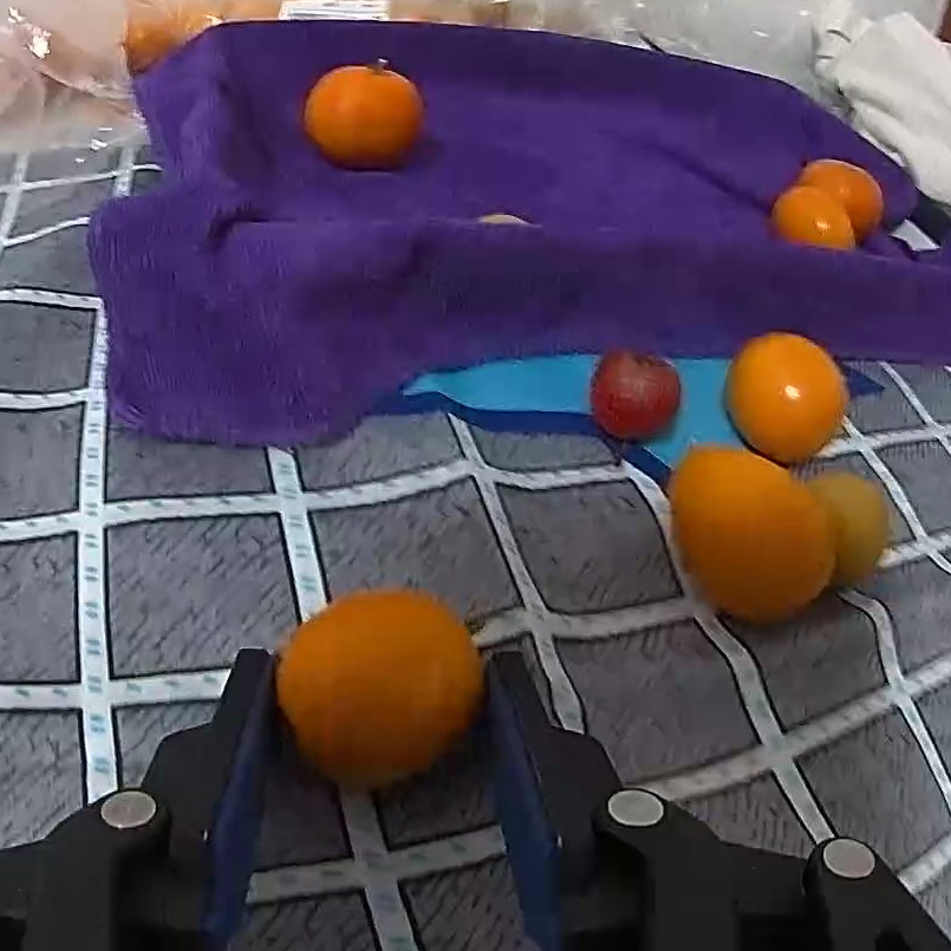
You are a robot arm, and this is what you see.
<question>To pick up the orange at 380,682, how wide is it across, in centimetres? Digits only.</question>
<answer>3.2</answer>
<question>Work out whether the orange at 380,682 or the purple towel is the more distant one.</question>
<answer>purple towel</answer>
